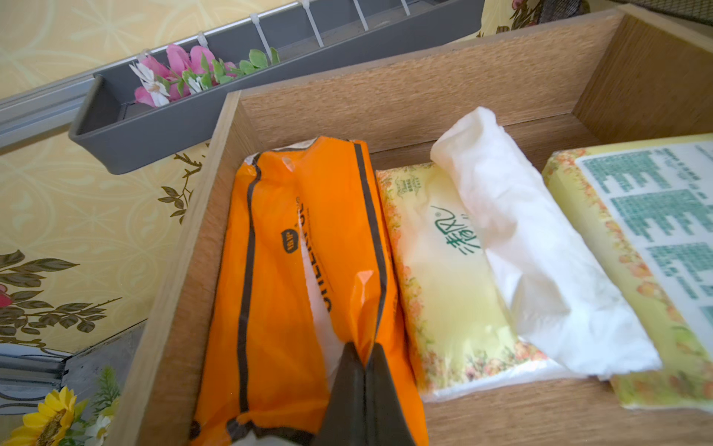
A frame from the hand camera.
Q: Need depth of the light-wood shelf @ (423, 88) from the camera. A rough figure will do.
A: 21cm.
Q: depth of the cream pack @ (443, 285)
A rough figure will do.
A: 12cm.
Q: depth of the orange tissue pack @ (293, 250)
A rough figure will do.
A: 11cm.
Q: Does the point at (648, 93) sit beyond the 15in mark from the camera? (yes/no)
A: No.
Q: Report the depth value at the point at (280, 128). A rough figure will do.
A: 22cm.
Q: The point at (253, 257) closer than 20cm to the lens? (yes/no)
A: Yes.
